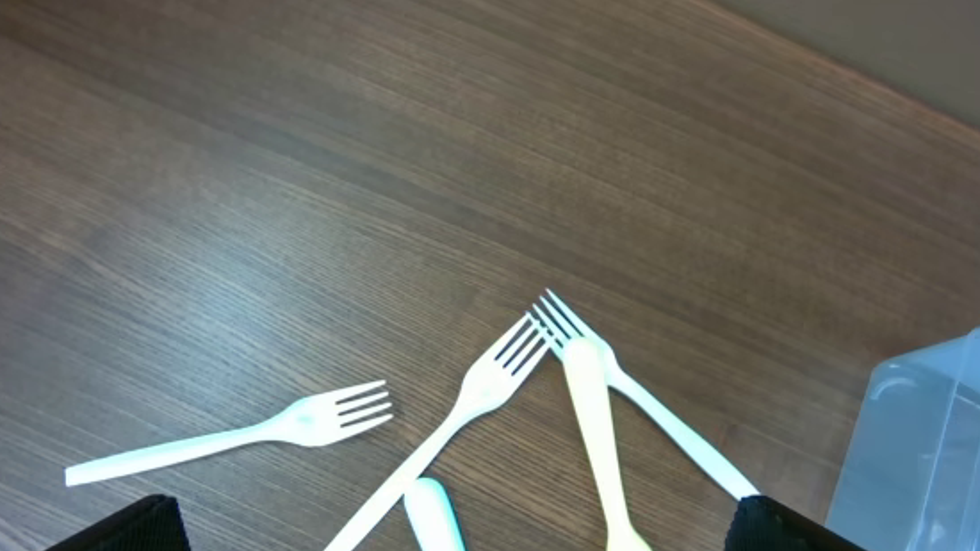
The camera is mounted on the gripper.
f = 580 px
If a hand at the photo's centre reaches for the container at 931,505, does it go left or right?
right
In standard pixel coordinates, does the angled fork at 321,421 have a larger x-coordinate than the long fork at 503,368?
no
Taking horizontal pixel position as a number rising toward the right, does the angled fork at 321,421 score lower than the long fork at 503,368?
yes
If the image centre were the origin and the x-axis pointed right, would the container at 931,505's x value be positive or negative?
positive
